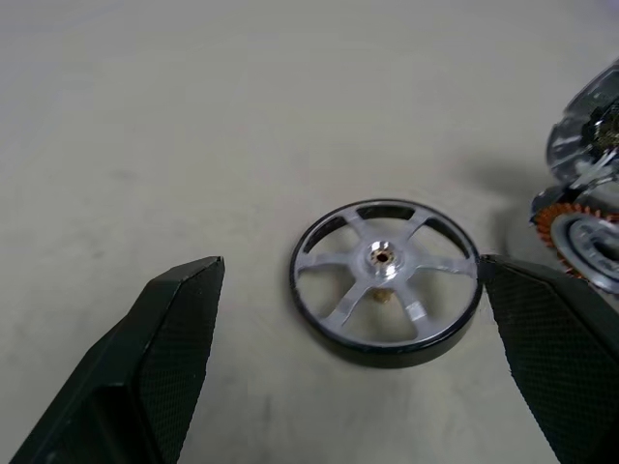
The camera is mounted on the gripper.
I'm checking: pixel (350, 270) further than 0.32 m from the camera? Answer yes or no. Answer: No
